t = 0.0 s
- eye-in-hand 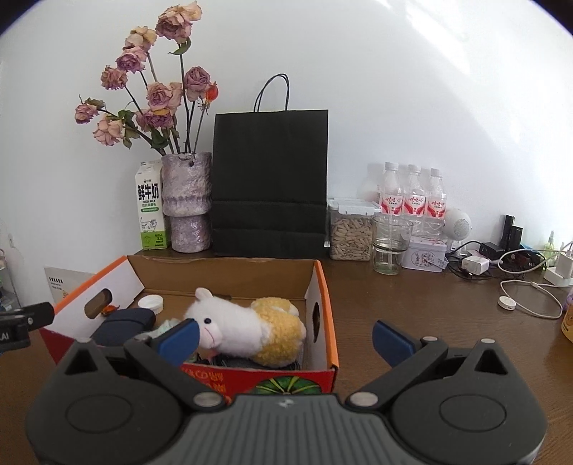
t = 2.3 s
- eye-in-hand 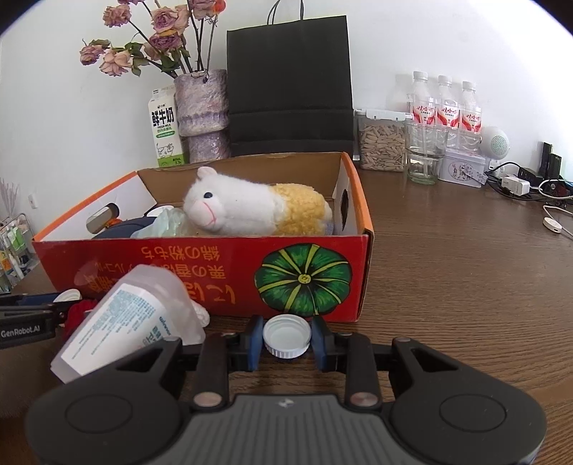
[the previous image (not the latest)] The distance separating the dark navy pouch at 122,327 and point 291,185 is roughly four hundred twenty millimetres.
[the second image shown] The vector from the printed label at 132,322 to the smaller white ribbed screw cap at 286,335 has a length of seventy-three millimetres.
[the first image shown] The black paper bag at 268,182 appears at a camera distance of five hundred fifty-three millimetres.
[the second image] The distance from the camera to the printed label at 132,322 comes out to one hundred one millimetres.
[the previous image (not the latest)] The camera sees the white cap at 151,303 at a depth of three hundred sixty-seven millimetres.
